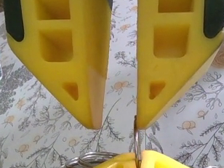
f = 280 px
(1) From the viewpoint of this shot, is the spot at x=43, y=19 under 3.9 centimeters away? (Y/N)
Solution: N.
